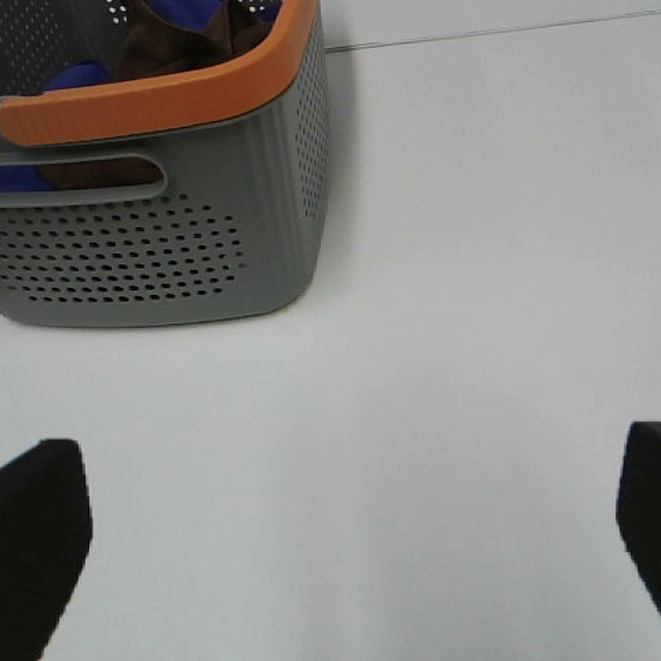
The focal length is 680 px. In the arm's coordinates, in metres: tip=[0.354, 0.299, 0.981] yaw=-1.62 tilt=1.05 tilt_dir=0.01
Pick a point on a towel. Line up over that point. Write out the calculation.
Towel: pixel (171, 44)
Where the gripper would land: below the image
Gap right in the image ≈ -0.133 m
Gap up in the image ≈ 0.383 m
Image right, in the arm's axes = (cos(yaw), sin(yaw)) = (cos(-1.62), sin(-1.62)) = (-0.049, -0.999)
Image up, in the arm's axes = (-sin(yaw), cos(yaw)) = (0.999, -0.049)
Move = gap right × image right + gap up × image up = -0.133 × (-0.049, -0.999) + 0.383 × (0.999, -0.049) = (0.389, 0.114) m
Goal = tip + move = (0.354, 0.299) + (0.389, 0.114) = (0.743, 0.413) m
Distance to move = √(0.389² + 0.114²) = 0.405 m
Lined up already (within 0.02 m)? 0.405 ≥ 0.02, so no
